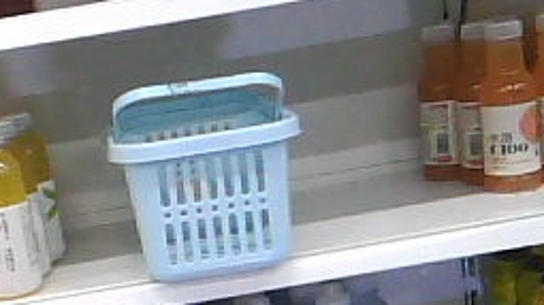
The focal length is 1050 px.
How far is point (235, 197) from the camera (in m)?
1.069
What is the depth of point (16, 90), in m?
1.419
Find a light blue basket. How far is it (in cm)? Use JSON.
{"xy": [197, 146], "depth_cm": 103.6}
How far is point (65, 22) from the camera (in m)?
1.044
